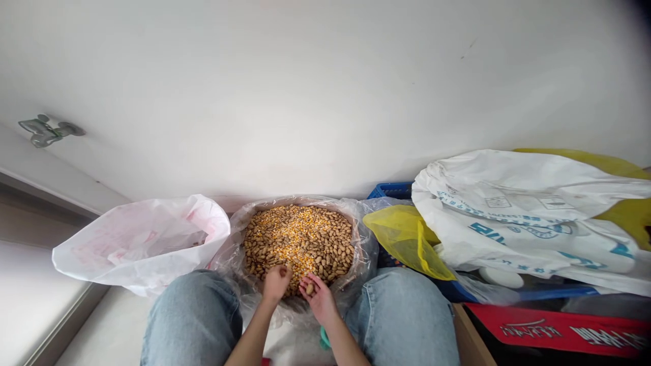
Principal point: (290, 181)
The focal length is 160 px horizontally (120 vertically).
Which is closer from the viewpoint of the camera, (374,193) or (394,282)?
(394,282)

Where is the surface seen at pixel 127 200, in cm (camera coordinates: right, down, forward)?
(-71.0, 10.8, 69.8)

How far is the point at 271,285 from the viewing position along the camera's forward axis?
40.3 centimetres

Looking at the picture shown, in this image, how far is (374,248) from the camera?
0.556 metres

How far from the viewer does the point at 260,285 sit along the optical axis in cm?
47.3

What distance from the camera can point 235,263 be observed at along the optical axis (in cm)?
49.9

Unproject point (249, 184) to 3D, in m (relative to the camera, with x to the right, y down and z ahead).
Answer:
(-0.178, 0.017, 0.692)

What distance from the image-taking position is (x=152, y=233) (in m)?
0.659

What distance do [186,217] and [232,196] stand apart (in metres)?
0.215

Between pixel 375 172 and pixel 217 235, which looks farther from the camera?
pixel 375 172

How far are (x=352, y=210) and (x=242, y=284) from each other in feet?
1.592

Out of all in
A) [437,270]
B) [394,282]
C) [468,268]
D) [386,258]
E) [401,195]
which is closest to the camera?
[394,282]

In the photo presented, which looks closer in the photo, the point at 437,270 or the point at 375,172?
the point at 437,270

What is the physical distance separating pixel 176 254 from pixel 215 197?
0.384m

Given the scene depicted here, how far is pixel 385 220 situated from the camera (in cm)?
51.9

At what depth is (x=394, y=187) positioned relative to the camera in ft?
2.192

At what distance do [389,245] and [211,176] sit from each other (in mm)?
691

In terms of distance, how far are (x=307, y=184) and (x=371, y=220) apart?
0.983ft

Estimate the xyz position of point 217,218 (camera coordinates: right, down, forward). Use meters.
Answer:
(-0.266, 0.179, 0.584)

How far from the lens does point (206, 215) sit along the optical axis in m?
0.612

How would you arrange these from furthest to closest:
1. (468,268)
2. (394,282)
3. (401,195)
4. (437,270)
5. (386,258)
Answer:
(401,195) → (386,258) → (468,268) → (437,270) → (394,282)

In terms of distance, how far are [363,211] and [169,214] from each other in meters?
0.727

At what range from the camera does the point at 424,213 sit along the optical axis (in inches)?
17.56
